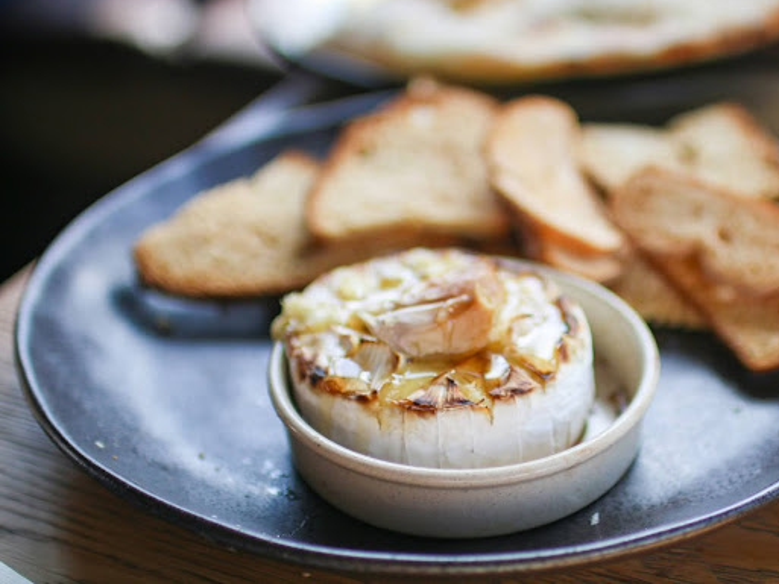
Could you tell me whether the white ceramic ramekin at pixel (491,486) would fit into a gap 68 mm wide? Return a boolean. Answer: False
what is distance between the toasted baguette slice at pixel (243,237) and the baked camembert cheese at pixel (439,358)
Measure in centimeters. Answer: 18.2
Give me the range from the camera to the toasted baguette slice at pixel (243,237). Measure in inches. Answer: 25.1
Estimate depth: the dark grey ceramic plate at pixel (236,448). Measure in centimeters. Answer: 51.9
